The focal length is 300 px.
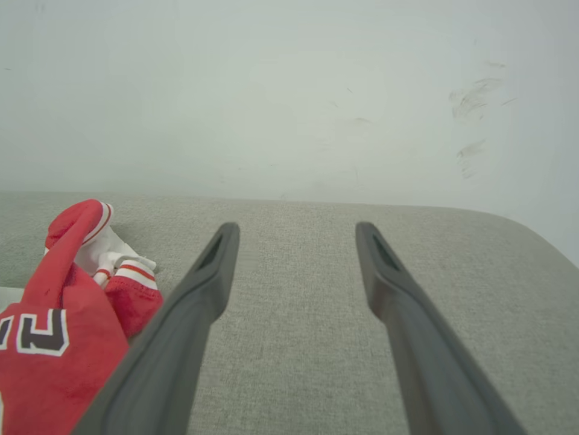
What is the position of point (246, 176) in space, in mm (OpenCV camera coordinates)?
(-88, -85, 603)

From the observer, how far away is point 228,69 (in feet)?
1.647

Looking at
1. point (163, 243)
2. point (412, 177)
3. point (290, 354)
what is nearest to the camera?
point (290, 354)

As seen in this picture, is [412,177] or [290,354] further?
[412,177]

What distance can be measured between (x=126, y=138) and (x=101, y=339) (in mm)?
515

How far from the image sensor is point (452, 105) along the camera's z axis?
1.650ft

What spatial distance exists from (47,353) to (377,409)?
18.7 centimetres

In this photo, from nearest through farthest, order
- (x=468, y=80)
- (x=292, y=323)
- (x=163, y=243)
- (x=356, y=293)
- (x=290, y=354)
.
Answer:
(x=290, y=354)
(x=292, y=323)
(x=356, y=293)
(x=163, y=243)
(x=468, y=80)

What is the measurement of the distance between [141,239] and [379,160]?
435 millimetres

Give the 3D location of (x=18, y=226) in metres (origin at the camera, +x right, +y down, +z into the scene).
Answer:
(-0.318, 0.010, 0.339)

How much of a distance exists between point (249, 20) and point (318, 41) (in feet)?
0.378

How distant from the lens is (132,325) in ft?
0.692

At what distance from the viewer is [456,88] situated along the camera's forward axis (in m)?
0.488

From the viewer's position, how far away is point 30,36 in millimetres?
495

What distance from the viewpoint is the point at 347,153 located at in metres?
0.563

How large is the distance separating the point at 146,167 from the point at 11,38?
1.031 ft

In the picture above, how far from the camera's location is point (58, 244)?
230mm

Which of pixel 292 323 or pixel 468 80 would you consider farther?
pixel 468 80

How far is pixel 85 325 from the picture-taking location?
0.549ft

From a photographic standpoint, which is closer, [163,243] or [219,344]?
[219,344]

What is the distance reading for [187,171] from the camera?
60.6 centimetres

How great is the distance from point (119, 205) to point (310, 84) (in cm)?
35.6

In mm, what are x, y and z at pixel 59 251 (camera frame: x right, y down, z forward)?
(-175, 26, 222)
